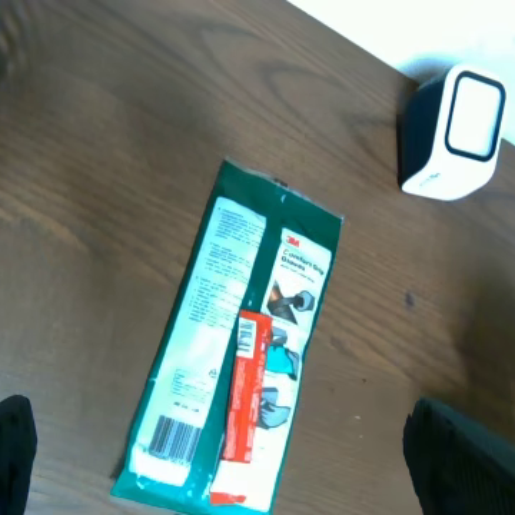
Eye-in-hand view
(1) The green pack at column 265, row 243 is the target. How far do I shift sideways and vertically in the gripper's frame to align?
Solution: right 1.7 in, then down 4.2 in
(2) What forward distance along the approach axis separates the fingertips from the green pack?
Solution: roughly 12.7 in
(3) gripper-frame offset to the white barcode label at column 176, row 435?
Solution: left 1.3 in, then down 8.5 in, then forward 7.8 in
